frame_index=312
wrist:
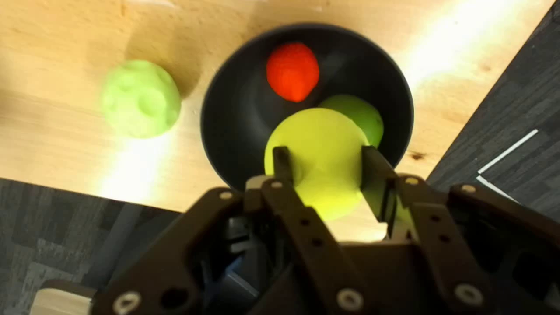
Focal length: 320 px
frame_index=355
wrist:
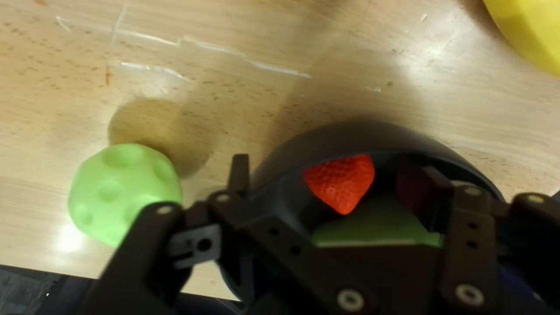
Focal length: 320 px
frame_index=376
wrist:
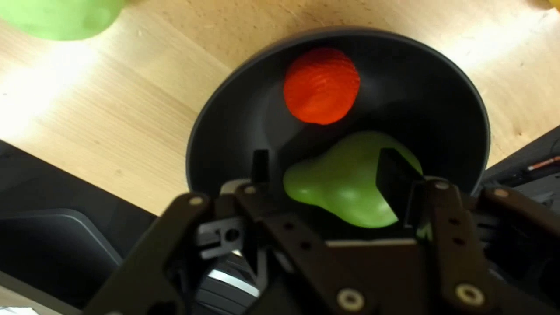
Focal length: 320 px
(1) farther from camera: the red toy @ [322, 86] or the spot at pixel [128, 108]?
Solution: the spot at pixel [128, 108]
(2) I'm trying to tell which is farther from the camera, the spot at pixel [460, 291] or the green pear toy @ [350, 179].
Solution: the green pear toy @ [350, 179]
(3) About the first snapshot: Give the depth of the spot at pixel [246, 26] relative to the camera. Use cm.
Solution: 27cm
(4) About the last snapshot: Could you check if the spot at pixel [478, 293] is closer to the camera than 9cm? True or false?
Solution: true
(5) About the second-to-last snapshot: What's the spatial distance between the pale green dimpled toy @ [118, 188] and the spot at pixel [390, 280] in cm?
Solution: 15cm
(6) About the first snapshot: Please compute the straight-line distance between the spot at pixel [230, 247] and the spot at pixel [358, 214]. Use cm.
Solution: 31cm
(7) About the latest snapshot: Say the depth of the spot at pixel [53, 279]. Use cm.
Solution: 119cm
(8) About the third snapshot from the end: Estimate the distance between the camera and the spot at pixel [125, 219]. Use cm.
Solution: 114cm
